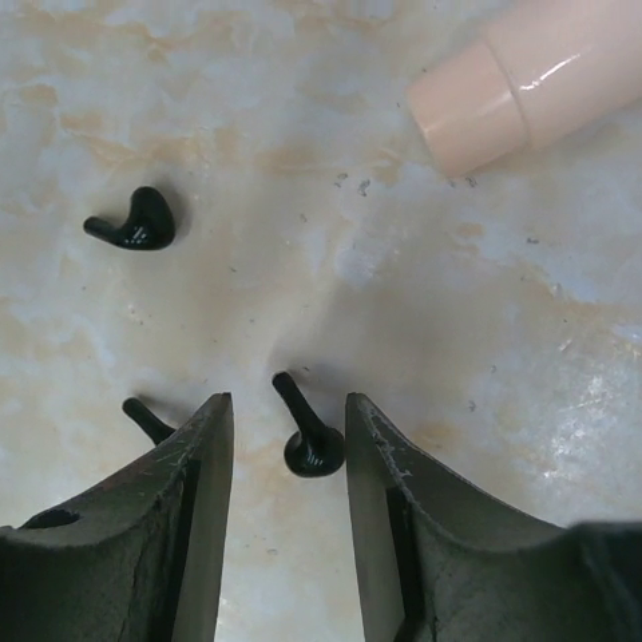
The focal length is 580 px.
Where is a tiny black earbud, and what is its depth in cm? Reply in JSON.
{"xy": [145, 233], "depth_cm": 16.5}
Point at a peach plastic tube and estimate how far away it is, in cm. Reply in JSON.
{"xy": [570, 56], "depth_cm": 11.7}
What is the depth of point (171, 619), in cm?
7.3
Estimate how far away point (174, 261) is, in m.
0.176
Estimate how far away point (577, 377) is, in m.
0.152
